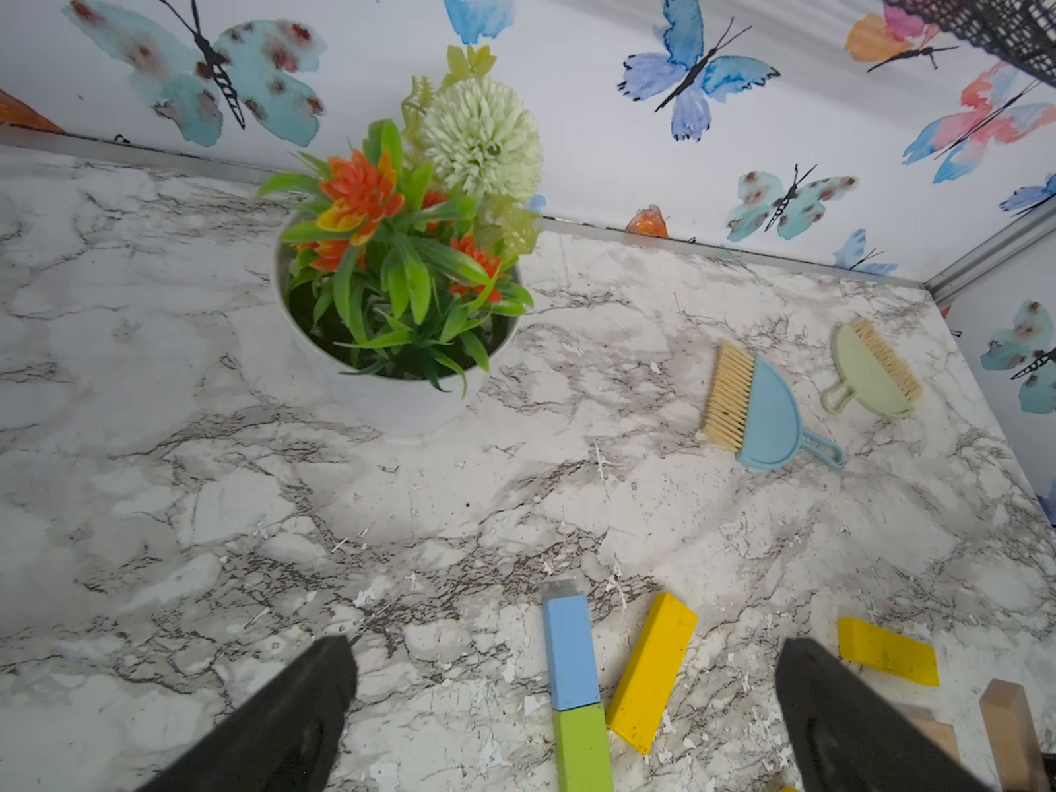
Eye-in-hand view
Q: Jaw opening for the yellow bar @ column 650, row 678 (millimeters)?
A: About 35 millimeters.
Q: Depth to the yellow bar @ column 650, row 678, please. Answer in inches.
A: About 11.7 inches.
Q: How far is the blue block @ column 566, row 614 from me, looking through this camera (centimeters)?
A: About 29.8 centimeters.
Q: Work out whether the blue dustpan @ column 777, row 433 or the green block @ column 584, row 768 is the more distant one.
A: The blue dustpan.
